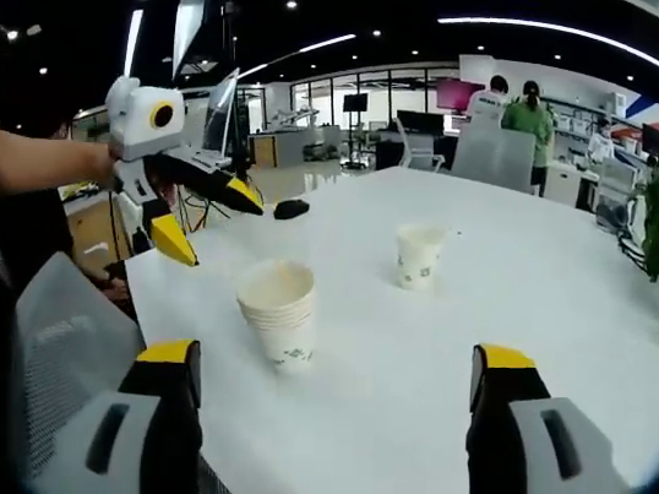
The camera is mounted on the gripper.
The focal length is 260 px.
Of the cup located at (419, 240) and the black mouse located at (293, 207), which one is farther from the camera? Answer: black mouse
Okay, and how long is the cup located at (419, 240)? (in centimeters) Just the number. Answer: 9.5
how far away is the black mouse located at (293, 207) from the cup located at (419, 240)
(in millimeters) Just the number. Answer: 393
